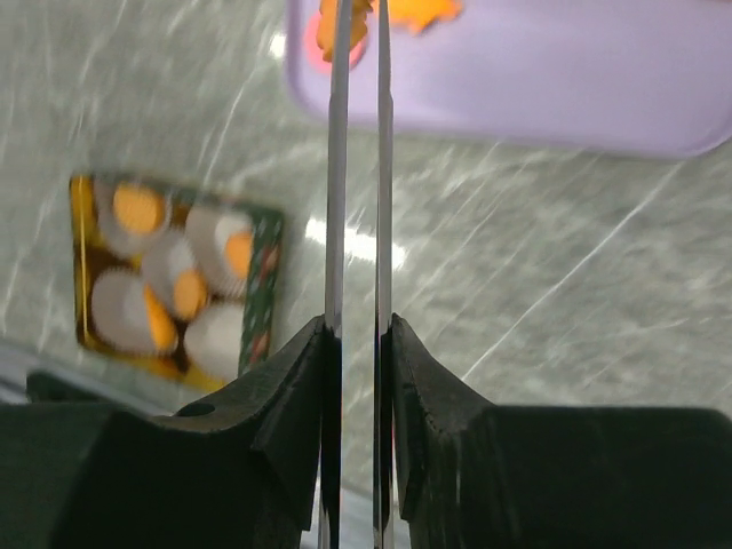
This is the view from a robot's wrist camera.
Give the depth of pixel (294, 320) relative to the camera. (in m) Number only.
0.409
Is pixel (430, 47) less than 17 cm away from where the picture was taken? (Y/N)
N.
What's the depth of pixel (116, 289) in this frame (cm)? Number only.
42.2
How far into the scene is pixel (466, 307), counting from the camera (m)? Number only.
0.365
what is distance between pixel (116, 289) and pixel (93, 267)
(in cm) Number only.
3.0
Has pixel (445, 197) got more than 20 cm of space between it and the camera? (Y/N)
Y.
